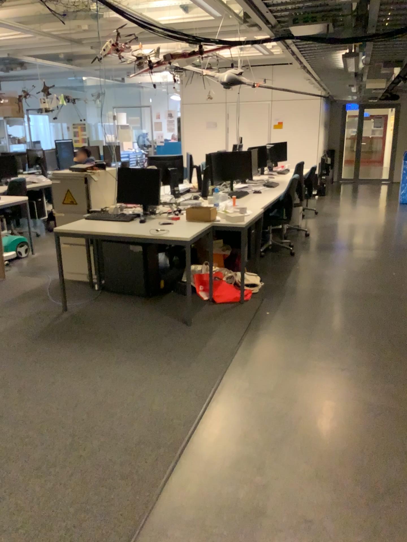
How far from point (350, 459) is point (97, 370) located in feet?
5.29

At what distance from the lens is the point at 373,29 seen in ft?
10.1

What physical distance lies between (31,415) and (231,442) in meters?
1.10

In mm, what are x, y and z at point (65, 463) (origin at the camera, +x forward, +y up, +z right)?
(2119, -927, -638)

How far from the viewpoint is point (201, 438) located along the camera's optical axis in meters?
2.30

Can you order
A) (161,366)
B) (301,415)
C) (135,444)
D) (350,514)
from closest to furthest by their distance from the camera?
1. (350,514)
2. (135,444)
3. (301,415)
4. (161,366)

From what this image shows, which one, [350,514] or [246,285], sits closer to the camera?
[350,514]

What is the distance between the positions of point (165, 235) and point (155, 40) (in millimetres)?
1556

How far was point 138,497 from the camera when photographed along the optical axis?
6.31 feet

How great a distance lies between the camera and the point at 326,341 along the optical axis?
3.32 meters

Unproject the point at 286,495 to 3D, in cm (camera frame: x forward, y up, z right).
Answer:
(193, -98, 35)

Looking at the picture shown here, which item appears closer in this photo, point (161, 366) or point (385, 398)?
point (385, 398)

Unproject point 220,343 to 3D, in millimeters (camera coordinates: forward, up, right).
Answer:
(3332, -572, 131)

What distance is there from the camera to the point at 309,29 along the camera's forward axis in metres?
2.94

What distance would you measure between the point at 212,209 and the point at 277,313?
1.13m

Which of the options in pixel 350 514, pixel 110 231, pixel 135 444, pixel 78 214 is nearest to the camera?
pixel 350 514

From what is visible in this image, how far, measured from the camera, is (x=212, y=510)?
1.85 meters

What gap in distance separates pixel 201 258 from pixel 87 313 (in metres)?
1.11

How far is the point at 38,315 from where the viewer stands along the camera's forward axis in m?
3.84

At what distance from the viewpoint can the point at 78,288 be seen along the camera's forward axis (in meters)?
4.49

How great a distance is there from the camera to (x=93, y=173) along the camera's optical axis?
4.55m

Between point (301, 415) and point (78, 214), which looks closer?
point (301, 415)

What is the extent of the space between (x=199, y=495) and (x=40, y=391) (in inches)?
49.2
